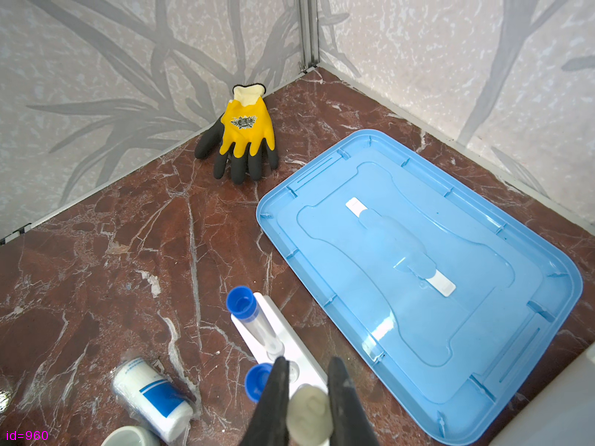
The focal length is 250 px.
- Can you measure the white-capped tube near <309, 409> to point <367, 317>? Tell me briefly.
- About 22.3 centimetres.
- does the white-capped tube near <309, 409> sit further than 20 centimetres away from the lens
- No
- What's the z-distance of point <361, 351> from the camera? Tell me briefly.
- It's about 26.1 centimetres away.
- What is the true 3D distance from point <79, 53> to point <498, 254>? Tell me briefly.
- 64.2 centimetres
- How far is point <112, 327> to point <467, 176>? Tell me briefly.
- About 51.7 centimetres.
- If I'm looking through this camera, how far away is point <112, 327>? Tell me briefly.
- Approximately 31.8 centimetres.
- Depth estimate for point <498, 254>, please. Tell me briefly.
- Somewhere near 29.6 centimetres.
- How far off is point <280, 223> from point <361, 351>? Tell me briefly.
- It's about 18.3 centimetres.
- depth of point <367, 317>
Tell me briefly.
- It's roughly 28.1 centimetres from the lens.
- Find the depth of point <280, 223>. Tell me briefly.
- It's 35.8 centimetres away.
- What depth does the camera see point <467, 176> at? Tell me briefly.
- 36.5 centimetres or so.
